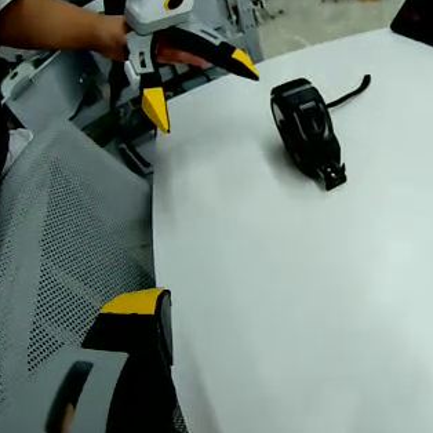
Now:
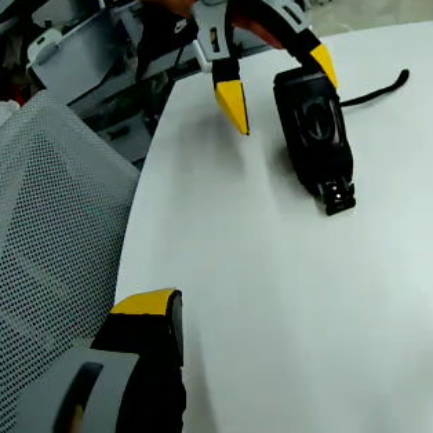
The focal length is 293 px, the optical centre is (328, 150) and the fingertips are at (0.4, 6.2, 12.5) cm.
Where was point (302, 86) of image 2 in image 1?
[297, 95]
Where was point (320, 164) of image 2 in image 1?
[316, 153]
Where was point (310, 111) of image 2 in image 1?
[307, 112]
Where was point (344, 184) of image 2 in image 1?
[336, 165]
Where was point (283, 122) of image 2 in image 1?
[279, 124]
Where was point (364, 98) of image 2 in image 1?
[336, 102]
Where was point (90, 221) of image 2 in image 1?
[115, 234]
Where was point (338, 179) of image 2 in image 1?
[330, 163]
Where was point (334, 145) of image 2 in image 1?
[325, 137]
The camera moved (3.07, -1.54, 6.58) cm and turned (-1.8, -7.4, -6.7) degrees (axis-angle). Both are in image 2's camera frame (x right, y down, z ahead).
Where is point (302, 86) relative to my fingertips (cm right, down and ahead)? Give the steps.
Same point in image 1: (297, 95)
Lens distortion: small
With the camera's turn undone = (297, 95) rotated by (1.8, 7.4, 6.7) degrees = (342, 85)
Shift in x = 342 − 302 = 40 px
Pixels from centre = 342 − 328 = 14 px
Depth = (focal length × move right − pixels from centre × move ahead) ÷ shift = (293 × 3.07 − 14 × 6.58) ÷ 40 = (899.51 − 92.12) ÷ 40 = 807.39 ÷ 40 = 20.2 cm
Right of the camera ≈ -1.8 cm
Down from the camera ≈ -4.6 cm
From the fingertips = (right, down, depth) − fingertips = (-1.8, -4.6, 20.2) − (0.4, 6.2, 12.5) = (-2.2, -10.8, 7.7) cm
Would closing now pinch that exact spot? no
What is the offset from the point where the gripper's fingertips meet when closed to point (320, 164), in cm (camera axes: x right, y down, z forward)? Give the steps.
Same point in image 1: (316, 153)
Lens distortion: small
With the camera's turn undone = (316, 153) rotated by (1.8, 7.4, 6.7) degrees = (354, 145)
Shift in x = 354 − 320 = 34 px
Pixels from centre = 354 − 328 = 26 px
Depth = (focal length × move right − pixels from centre × move ahead) ÷ shift = (293 × 3.07 − 26 × 6.58) ÷ 34 = (899.51 − 171.08) ÷ 34 = 728.43 ÷ 34 = 21.4 cm
Right of the camera = (x − centre x) × depth ÷ focal length = (320 − 328) × 21.4 ÷ 293 = -0.6 cm
Down from the camera = (y − centre y) × depth ÷ focal length = (164 − 150) × 21.4 ÷ 293 = 1.0 cm
From the fingertips = (right, down, depth) − fingertips = (-0.6, 1.0, 21.4) − (0.4, 6.2, 12.5) = (-1.0, -5.2, 8.9) cm
Would closing now pinch that exact spot? no
